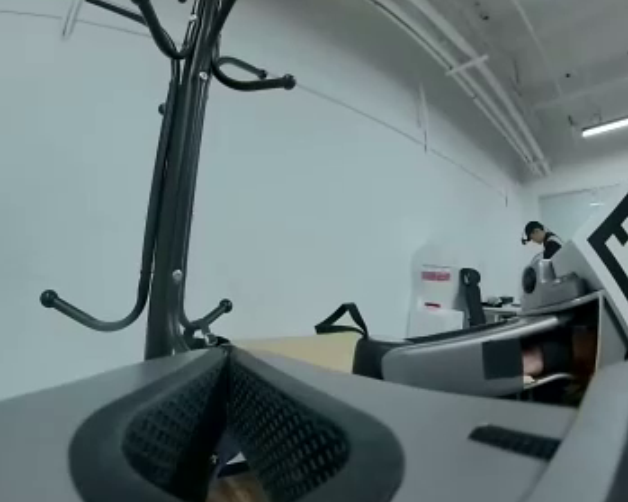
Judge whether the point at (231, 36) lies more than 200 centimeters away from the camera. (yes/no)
no
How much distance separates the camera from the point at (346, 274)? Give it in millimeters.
1775 millimeters
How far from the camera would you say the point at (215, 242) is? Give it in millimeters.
1194 millimeters
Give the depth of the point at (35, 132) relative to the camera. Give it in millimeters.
632 millimeters
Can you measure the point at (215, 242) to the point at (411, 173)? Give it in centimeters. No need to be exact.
184 centimeters
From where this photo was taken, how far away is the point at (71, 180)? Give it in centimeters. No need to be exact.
75 centimeters
